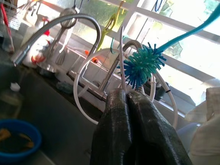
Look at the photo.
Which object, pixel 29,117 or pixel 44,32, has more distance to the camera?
pixel 29,117

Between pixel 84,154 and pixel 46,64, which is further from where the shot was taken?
pixel 46,64

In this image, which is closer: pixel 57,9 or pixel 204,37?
pixel 204,37

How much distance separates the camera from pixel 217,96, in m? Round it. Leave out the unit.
0.29

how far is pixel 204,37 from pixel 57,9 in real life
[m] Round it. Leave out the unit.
0.57

